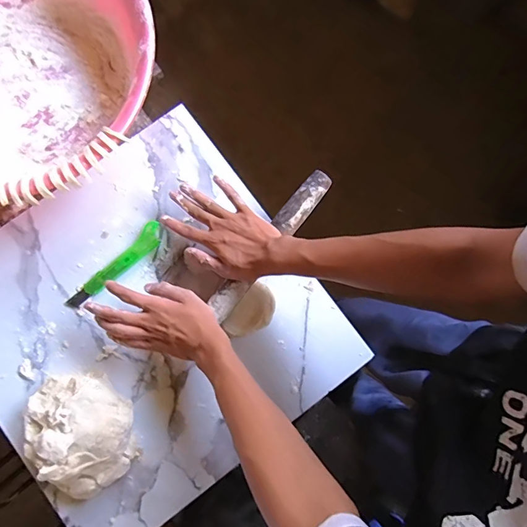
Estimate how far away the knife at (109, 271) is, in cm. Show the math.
Edge pixels: (74, 308), (160, 224)
Physical size across the line of sight ≈ 17.8 cm
Size in pixels = √((160 − 74)² + (308 − 224)²) = 120 px
Focal length ≈ 410 px
Distance from the camera = focal length × physical size / size in pixels = 410 × 17.8 / 120 = 60.8 cm
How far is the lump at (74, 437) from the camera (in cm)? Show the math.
Edge pixels: (81, 374), (81, 499)
Physical size across the line of sight ≈ 16.8 cm
Size in pixels = 499 − 374 = 125 px
Distance from the camera = focal length × physical size / size in pixels = 410 × 16.8 / 125 = 55.1 cm
